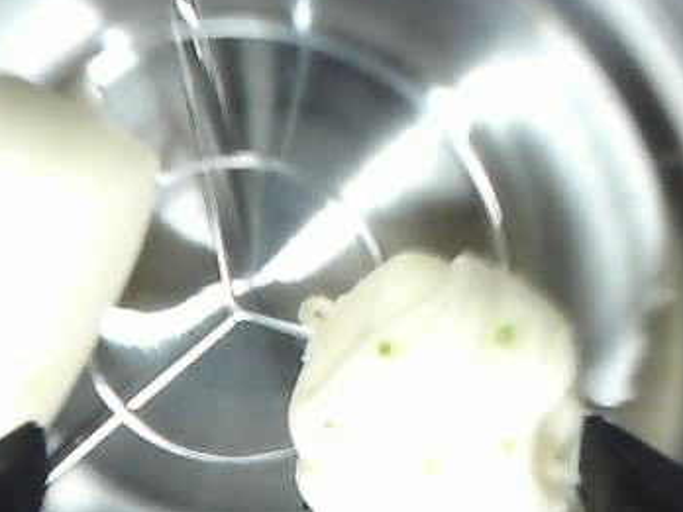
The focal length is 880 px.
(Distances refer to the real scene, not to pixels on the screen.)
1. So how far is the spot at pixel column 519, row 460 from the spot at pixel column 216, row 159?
about 0.111 meters
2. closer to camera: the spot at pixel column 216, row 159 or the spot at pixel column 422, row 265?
the spot at pixel column 422, row 265
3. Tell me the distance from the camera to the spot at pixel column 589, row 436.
about 0.120 meters
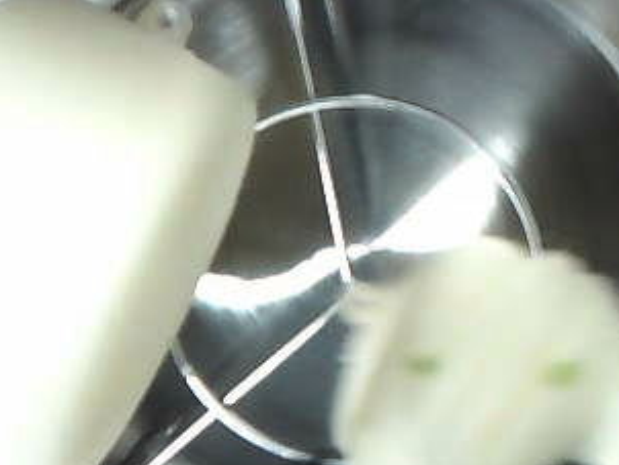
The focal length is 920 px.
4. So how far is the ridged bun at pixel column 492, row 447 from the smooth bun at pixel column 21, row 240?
about 0.057 meters
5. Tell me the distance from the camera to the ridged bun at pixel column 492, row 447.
about 0.107 meters
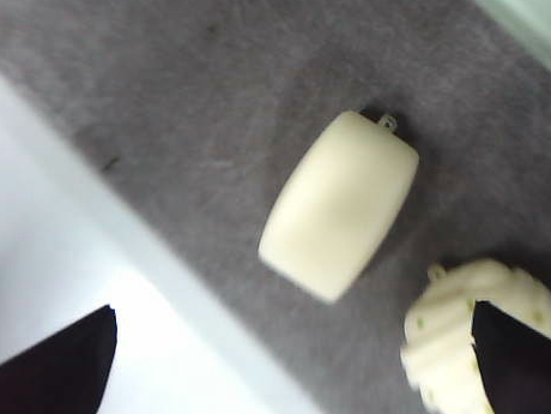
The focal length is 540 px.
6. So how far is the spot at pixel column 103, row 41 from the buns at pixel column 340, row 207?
about 0.127 meters
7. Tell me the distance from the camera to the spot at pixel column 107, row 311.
about 0.121 meters
